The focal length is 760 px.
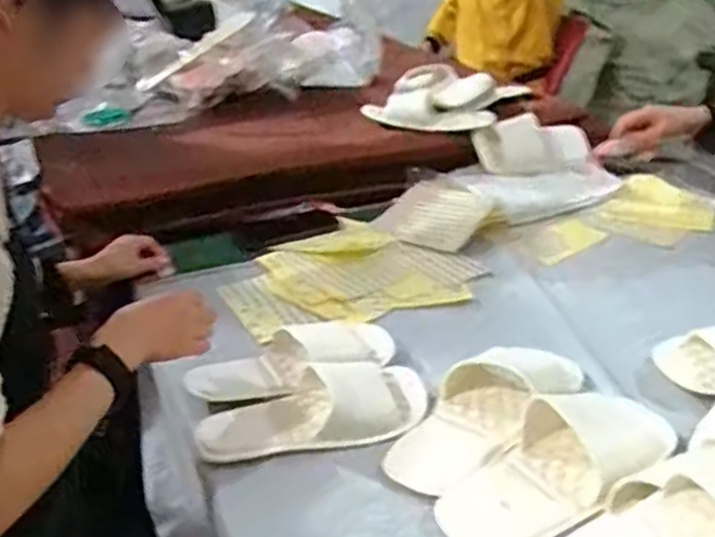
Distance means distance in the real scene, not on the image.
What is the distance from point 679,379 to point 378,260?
456 mm

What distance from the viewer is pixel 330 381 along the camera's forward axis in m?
0.818

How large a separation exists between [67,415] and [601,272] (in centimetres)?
80.2

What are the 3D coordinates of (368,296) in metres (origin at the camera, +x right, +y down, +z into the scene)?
(0.015, 0.038, 1.043)

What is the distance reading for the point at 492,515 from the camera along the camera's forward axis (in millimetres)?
682

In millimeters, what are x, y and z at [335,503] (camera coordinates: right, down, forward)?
(-20, 216, 702)

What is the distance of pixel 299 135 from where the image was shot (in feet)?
4.307

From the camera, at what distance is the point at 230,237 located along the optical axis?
1276 millimetres

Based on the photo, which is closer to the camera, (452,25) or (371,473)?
(371,473)

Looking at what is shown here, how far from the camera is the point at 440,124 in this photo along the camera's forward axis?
1.359 meters

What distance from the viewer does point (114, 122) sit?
1412mm

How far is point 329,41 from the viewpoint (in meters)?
1.730

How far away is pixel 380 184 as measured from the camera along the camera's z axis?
135.7 centimetres

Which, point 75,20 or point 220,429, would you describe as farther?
point 220,429

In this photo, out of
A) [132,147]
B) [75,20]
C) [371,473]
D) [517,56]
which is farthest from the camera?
[517,56]

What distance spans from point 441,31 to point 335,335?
1.653 metres

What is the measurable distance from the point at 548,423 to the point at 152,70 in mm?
1178

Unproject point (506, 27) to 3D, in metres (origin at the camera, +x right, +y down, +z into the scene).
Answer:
(0.381, -0.613, 1.947)

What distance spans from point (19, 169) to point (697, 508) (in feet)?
5.115

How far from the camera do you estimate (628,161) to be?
1.532m

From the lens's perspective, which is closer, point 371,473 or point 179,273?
point 371,473

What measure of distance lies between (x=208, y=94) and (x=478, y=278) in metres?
0.678

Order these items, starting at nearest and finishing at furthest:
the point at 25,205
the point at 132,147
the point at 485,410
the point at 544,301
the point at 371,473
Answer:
the point at 371,473 → the point at 485,410 → the point at 544,301 → the point at 132,147 → the point at 25,205
